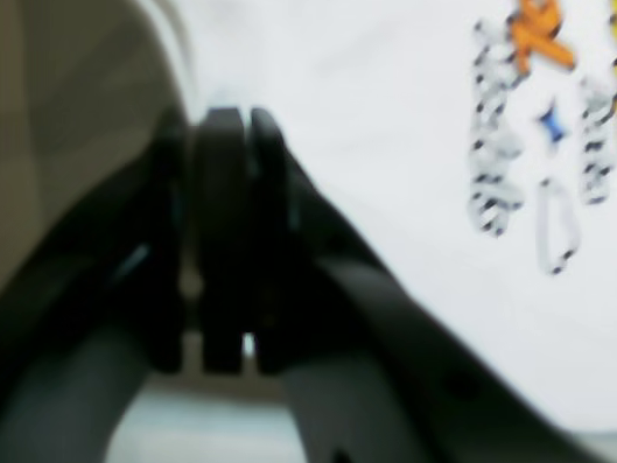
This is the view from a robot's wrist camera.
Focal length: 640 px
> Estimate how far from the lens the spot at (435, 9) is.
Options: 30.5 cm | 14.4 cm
30.5 cm
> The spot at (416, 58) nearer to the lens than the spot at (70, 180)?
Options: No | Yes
No
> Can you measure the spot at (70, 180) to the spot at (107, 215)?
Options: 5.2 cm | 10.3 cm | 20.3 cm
10.3 cm
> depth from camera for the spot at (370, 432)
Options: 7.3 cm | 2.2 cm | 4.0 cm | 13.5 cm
7.3 cm
